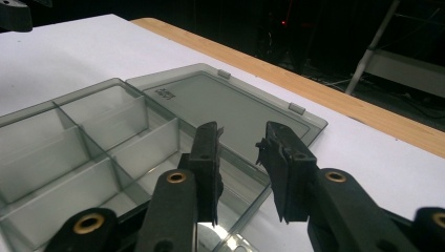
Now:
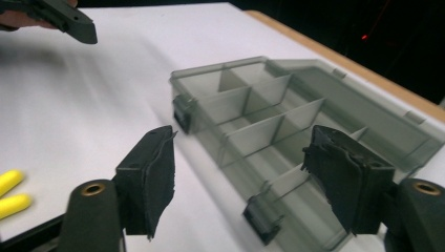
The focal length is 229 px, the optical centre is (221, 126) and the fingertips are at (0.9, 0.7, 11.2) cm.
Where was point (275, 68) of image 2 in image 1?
[131, 90]
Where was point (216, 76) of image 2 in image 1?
[52, 115]
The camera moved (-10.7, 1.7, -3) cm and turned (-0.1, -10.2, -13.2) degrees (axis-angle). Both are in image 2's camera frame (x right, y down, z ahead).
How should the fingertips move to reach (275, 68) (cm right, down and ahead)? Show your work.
Same point in image 1: (131, 90)
Lens distortion: small
Without the rotation = (131, 90) rotated by (0.1, 10.2, 13.2) degrees = (185, 77)
Parallax in x = 185 - 275 = -90 px
Pixels from centre = 185 - 221 = -36 px
Depth = (focal length · move right - pixels from centre · move ahead) / parallax = (229 · (-10.7) - (-36) · (-3)) / (-90) = (-2450.3 - 108) / (-90) = -2558.3 / (-90) = 28.4 cm
Right of the camera = (x - centre x) · depth / focal length = (275 - 221) · 28.4 / 229 = 6.7 cm
Down from the camera = (y - centre y) · depth / focal length = (68 - 126) · 28.4 / 229 = -7.2 cm
Offset = (right, down, depth) - fingertips = (6.7, -7.2, 28.4) - (0.9, 0.7, 11.2) = (5.8, -7.9, 17.2) cm
Between the fingers? no
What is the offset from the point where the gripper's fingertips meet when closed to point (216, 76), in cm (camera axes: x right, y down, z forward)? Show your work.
Same point in image 1: (52, 115)
Lens distortion: small
Without the rotation = (52, 115) rotated by (0.1, 10.2, 13.2) degrees = (114, 86)
Parallax in x = 114 - 216 = -102 px
Pixels from centre = 114 - 221 = -107 px
Depth = (focal length · move right - pixels from centre · move ahead) / parallax = (229 · (-10.7) - (-107) · (-3)) / (-102) = (-2450.3 - 321) / (-102) = -2771.3 / (-102) = 27.2 cm
Right of the camera = (x - centre x) · depth / focal length = (216 - 221) · 27.2 / 229 = -0.6 cm
Down from the camera = (y - centre y) · depth / focal length = (76 - 126) · 27.2 / 229 = -5.9 cm
Offset = (right, down, depth) - fingertips = (-0.6, -5.9, 27.2) - (0.9, 0.7, 11.2) = (-1.5, -6.6, 16.0) cm
Between the fingers? no
